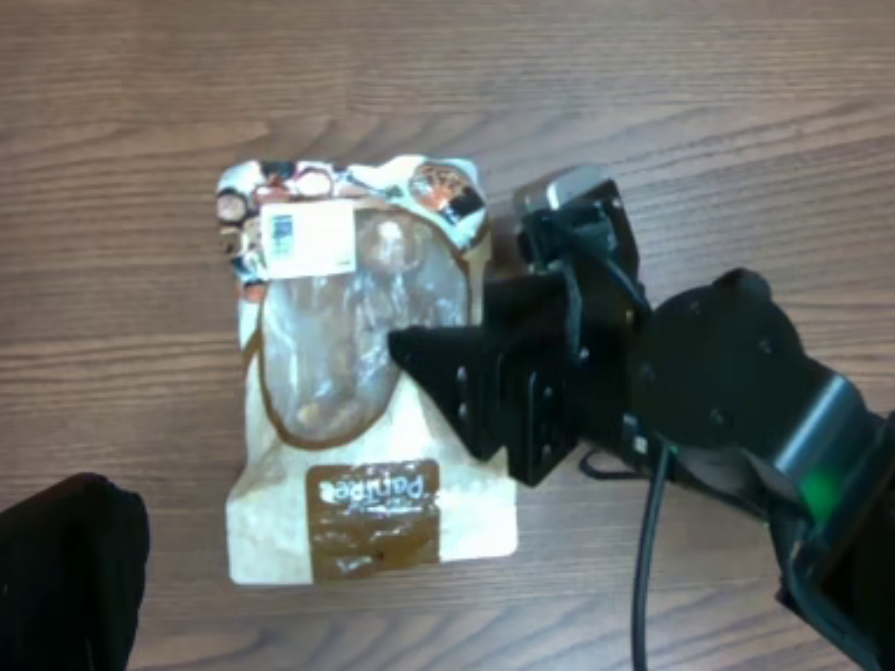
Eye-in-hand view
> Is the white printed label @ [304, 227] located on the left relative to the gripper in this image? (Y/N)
Y
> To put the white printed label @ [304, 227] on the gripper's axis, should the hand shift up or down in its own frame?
down
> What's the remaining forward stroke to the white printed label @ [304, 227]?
about 30.9 centimetres
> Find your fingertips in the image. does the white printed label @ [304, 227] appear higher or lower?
higher
